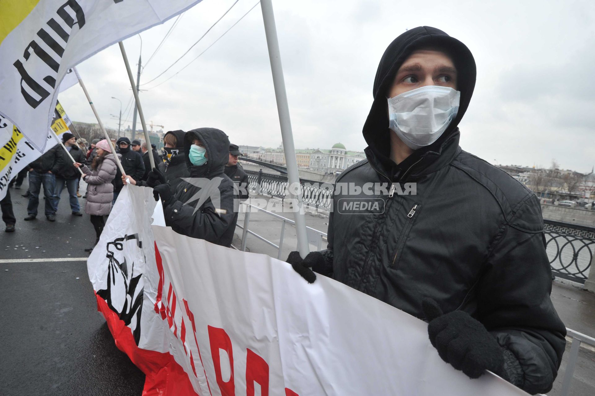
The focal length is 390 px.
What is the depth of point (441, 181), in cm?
83.4
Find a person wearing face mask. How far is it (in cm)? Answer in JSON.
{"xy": [445, 223], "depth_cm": 78.0}
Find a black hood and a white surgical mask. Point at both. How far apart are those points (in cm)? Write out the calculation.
Black hood: at (389, 73), depth ≈ 93.4 cm
White surgical mask: at (422, 114), depth ≈ 89.2 cm
Difference in the image plane ≈ 12.8 cm
Depth difference = 93.4 - 89.2 = 4.2 cm
Straight-line distance = √(difference in the image plane² + depth difference²) = √(12.8² + 4.2²) = 13.5 cm
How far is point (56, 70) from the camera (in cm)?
111.9
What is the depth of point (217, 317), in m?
1.027
